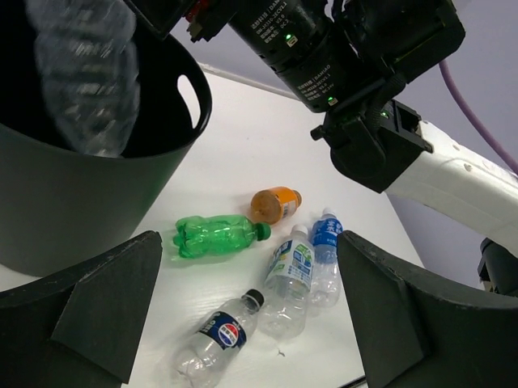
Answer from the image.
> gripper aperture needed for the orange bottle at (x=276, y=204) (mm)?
The real width of the orange bottle at (x=276, y=204) is roughly 55 mm.
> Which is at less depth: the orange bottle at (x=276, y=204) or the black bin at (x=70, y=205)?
Of the two, the orange bottle at (x=276, y=204) and the black bin at (x=70, y=205), the one nearest the camera is the black bin.
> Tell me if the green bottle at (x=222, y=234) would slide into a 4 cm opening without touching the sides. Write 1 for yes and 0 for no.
0
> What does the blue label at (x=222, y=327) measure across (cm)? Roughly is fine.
The blue label at (x=222, y=327) is approximately 3 cm in width.
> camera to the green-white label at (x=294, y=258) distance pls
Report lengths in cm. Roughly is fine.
The green-white label at (x=294, y=258) has a depth from the camera of 50 cm.
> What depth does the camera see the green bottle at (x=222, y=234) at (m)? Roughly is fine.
The distance from the camera to the green bottle at (x=222, y=234) is 0.47 m.
